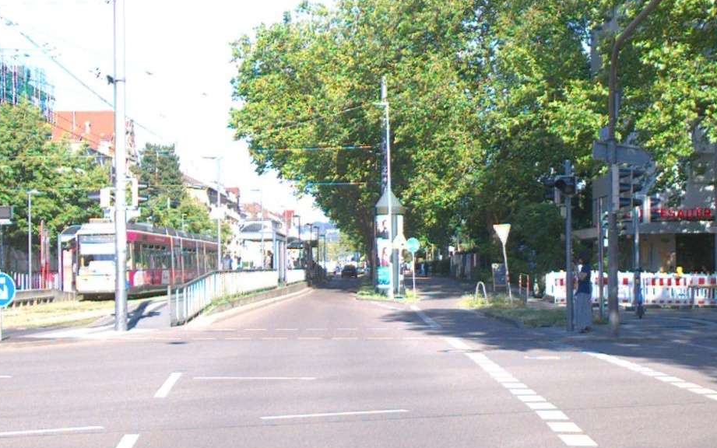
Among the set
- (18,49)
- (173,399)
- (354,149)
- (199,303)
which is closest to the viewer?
(173,399)

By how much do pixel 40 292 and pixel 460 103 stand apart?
893 inches

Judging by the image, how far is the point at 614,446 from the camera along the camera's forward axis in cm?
975

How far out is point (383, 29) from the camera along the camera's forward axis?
68323 millimetres

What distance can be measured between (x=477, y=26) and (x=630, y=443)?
189 feet

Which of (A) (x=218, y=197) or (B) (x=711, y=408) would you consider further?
(A) (x=218, y=197)

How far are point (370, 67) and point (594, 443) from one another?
2469 inches

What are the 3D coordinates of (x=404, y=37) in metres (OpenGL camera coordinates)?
(2.40, 9.34, -66.45)

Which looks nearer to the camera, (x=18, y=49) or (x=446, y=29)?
(x=18, y=49)

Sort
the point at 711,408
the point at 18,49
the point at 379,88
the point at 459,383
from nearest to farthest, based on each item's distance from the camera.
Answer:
1. the point at 711,408
2. the point at 459,383
3. the point at 18,49
4. the point at 379,88

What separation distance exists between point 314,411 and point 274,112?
68916 mm

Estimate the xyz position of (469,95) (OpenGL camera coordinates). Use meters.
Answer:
(5.83, 6.42, -65.89)

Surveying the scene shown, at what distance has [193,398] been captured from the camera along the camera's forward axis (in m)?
12.8

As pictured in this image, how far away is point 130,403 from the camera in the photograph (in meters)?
12.5

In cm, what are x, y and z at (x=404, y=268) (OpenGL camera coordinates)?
(230, -214, -6289)

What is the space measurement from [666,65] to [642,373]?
27806 millimetres

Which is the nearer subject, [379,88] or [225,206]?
[225,206]

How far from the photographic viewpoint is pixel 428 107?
61716 millimetres

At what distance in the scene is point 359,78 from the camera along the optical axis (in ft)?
233

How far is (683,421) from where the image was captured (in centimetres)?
1106

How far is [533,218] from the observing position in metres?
57.5

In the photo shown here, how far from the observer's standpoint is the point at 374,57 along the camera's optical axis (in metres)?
69.2

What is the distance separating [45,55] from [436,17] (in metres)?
38.7
